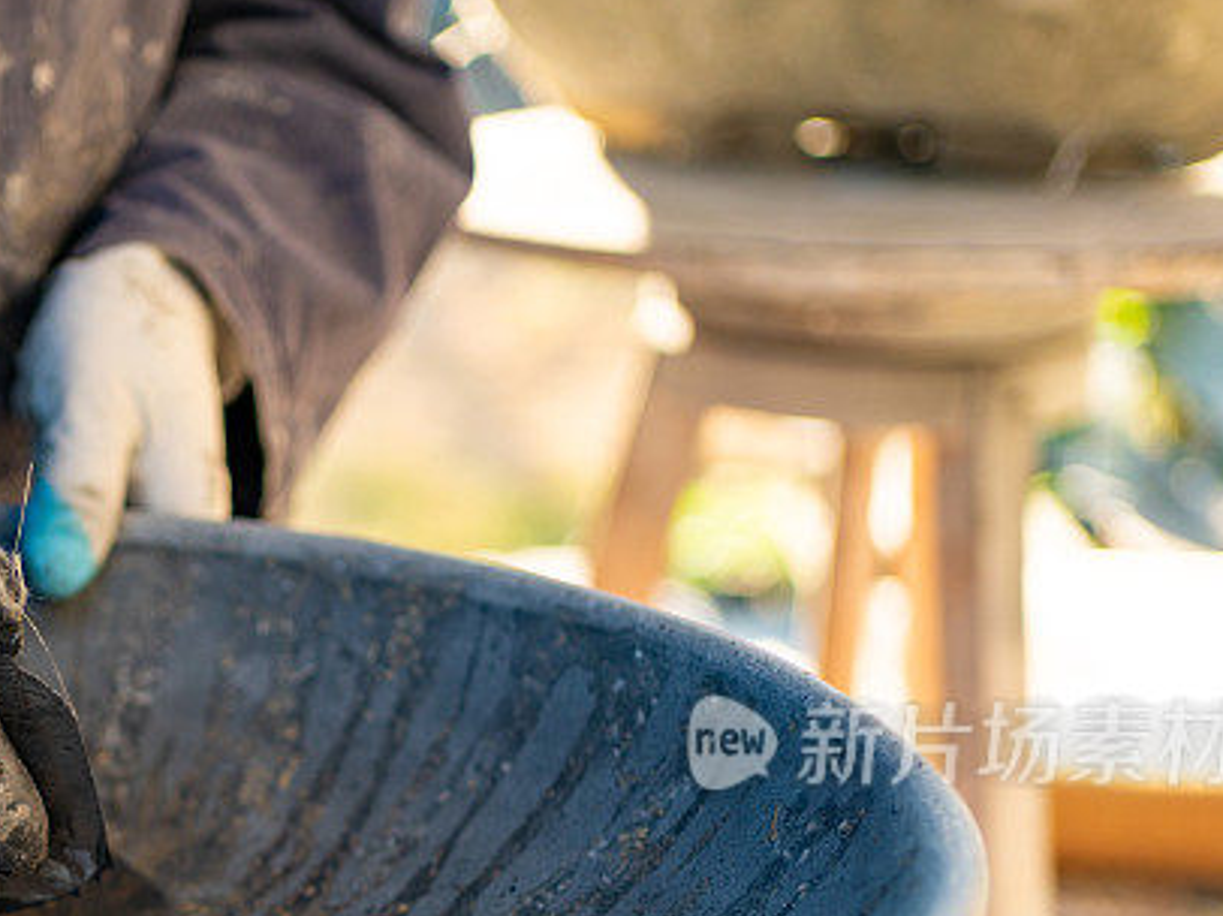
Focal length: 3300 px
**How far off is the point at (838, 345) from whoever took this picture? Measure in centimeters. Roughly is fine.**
146

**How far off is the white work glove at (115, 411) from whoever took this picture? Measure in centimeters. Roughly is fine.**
99

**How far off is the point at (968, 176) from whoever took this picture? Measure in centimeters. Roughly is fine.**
149

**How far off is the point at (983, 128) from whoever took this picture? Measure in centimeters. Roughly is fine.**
145

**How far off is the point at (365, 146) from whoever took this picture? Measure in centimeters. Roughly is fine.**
112

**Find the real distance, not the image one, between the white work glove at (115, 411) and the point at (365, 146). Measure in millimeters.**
183

